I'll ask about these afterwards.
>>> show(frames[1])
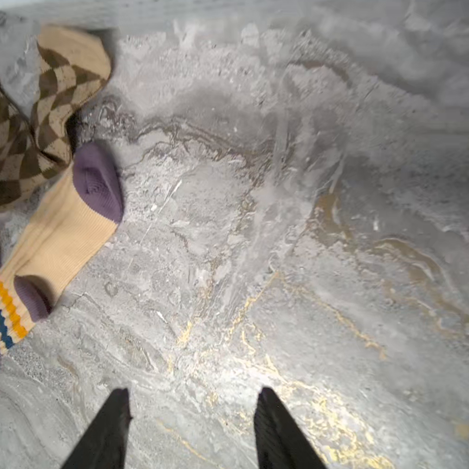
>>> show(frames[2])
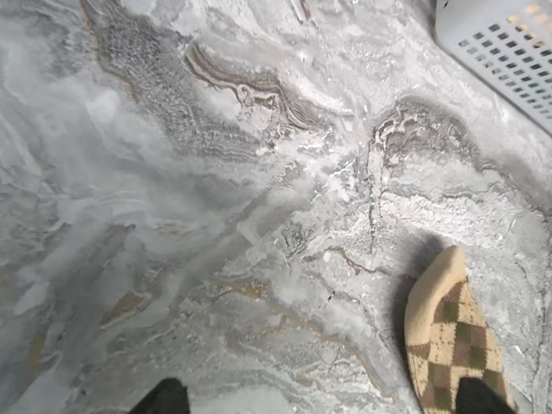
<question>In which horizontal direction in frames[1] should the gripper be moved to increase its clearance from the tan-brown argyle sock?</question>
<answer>right</answer>
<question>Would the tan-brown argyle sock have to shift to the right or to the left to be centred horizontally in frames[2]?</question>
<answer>left</answer>
